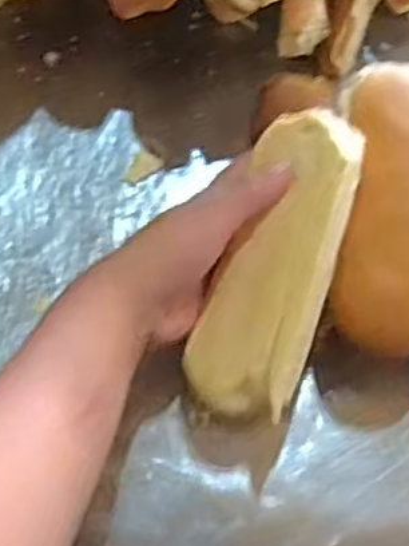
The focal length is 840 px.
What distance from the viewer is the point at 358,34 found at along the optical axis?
546 millimetres

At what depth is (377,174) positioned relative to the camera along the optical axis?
0.435 m

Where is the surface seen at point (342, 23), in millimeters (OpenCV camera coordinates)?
(92, -165, 546)

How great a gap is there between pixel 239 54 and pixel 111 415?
29.2 centimetres

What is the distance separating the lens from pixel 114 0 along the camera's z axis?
19.67 inches

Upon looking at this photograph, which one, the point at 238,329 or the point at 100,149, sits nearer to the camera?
the point at 238,329

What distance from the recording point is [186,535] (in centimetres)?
46.8

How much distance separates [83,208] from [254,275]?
15.7 cm

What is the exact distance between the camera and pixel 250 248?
436 mm

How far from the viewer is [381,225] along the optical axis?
1.426 feet

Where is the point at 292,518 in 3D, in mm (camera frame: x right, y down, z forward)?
(49, 135, 475)

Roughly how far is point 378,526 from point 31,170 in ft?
1.002

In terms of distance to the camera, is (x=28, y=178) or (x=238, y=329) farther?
(x=28, y=178)

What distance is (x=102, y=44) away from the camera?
1.897ft

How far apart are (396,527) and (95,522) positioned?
16.7 centimetres

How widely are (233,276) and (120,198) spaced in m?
0.132

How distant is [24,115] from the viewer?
0.562 m

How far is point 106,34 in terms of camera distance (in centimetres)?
58.0

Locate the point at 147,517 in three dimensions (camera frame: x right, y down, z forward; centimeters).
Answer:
(-3.1, 13.4, 47.2)

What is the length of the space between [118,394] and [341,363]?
16.4 centimetres
